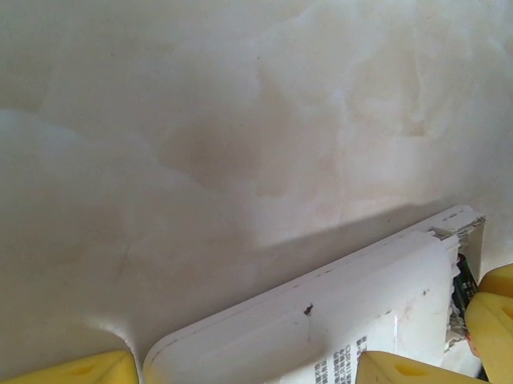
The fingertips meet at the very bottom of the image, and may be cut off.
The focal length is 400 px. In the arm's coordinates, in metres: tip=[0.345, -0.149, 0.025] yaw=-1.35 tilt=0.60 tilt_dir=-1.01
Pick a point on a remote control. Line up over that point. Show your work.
Remote control: at (329, 332)
Going straight down, the gripper lands at: (244, 368)
Offset right in the picture ≈ 0.022 m
Offset up in the picture ≈ 0.005 m
Picture right, in the arm's axes = (cos(yaw), sin(yaw)) = (cos(-1.35), sin(-1.35)) = (0.219, -0.976)
Picture up, in the arm's axes = (-sin(yaw), cos(yaw)) = (0.976, 0.219)
Move = offset right × picture right + offset up × picture up = 0.022 × (0.219, -0.976) + 0.005 × (0.976, 0.219) = (0.010, -0.020) m
Target = tip + move = (0.345, -0.149) + (0.010, -0.020) = (0.355, -0.169) m
Length of the move = √(0.010² + (-0.020)²) = 0.022 m
Lined up to begin with (within 0.02 m)? 0.022 ≥ 0.02, so no
